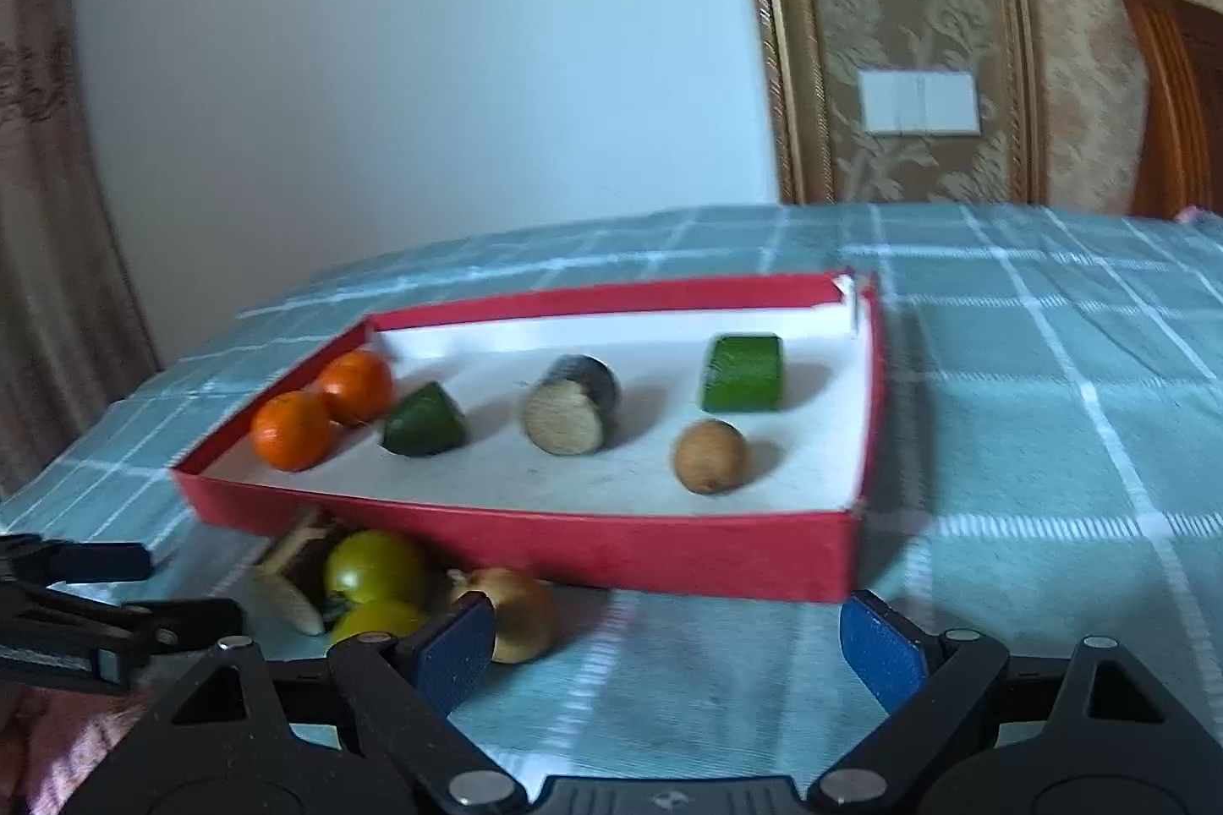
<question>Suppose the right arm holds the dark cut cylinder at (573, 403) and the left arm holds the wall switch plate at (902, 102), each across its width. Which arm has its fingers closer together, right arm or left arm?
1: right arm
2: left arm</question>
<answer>1</answer>
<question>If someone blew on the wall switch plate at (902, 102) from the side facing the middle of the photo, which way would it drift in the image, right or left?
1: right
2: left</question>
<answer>1</answer>
